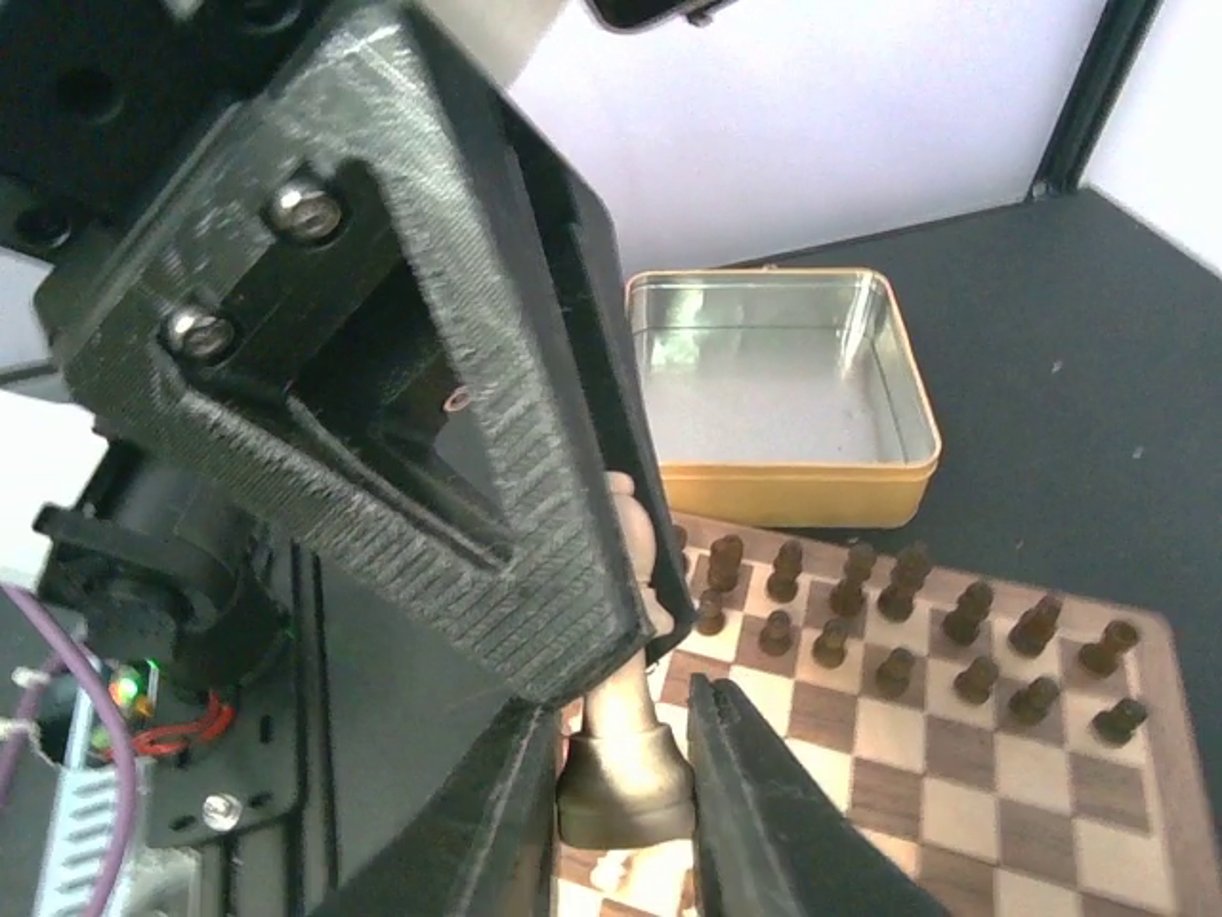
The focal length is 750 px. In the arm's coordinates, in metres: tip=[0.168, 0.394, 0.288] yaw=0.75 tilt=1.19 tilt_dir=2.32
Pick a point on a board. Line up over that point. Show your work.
Board: pixel (1012, 820)
Where the gripper would land: (624, 720)
Error right in the image ~ 0.163 m
Error up in the image ~ 0.062 m (as if seen from straight overhead; perspective puts the point's pixel below the landing spot)
Image right, in the arm's axes = (cos(yaw), sin(yaw)) = (cos(0.75), sin(0.75)) = (0.732, 0.682)
Image up, in the arm's axes = (-sin(yaw), cos(yaw)) = (-0.682, 0.732)
Move = error right * image right + error up * image up = 0.163 * (0.732, 0.682) + 0.062 * (-0.682, 0.732) = (0.077, 0.157) m
Target = tip + move = (0.168, 0.394) + (0.077, 0.157) = (0.245, 0.551) m
Length of the move = sqrt(0.077**2 + 0.157**2) = 0.175 m
Lined up before the move (within 0.02 m)? 0.175 >= 0.02, so no
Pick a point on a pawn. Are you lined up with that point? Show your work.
Pawn: pixel (778, 629)
Where the gripper would land: (624, 720)
Error right in the image ~ 0.071 m
Error up in the image ~ 0.142 m
Image right, in the arm's axes = (cos(yaw), sin(yaw)) = (cos(0.75), sin(0.75)) = (0.732, 0.682)
Image up, in the arm's axes = (-sin(yaw), cos(yaw)) = (-0.682, 0.732)
Move = error right * image right + error up * image up = 0.071 * (0.732, 0.682) + 0.142 * (-0.682, 0.732) = (-0.045, 0.152) m
Target = tip + move = (0.168, 0.394) + (-0.045, 0.152) = (0.123, 0.546) m
Length of the move = sqrt((-0.045)**2 + 0.152**2) = 0.159 m
Lined up (within 0.02 m)? 0.159 >= 0.02, so no
